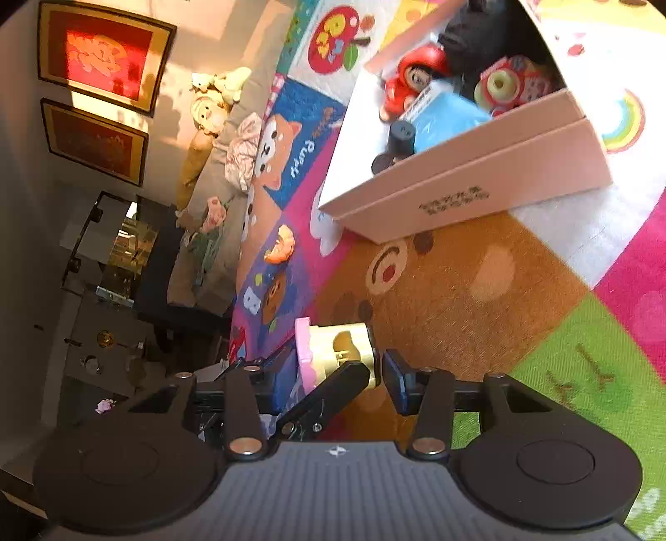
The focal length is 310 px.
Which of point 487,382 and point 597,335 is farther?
point 597,335

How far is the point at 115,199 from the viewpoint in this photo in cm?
232.8

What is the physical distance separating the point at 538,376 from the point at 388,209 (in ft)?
0.459

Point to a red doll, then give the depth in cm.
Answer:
(410, 81), 22.8 cm

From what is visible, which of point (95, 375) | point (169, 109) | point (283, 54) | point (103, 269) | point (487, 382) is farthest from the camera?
point (95, 375)

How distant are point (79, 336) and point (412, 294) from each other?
15.220 feet

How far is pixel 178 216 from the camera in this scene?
2.080m

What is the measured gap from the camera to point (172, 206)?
2.333 meters

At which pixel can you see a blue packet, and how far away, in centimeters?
[446,119], 17.4 centimeters

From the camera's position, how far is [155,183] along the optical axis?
7.123 feet

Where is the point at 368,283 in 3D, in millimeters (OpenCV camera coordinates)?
(27, 2, 268)

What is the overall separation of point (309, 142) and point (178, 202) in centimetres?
201.8

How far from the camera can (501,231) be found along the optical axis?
16.9 cm

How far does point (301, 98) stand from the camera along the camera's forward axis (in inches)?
18.19

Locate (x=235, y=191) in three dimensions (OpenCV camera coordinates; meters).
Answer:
(-0.616, -0.538, 1.755)

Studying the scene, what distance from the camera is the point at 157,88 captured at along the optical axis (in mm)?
1337

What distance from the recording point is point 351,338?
139mm

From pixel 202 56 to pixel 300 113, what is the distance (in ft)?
4.276

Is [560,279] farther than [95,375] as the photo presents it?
No
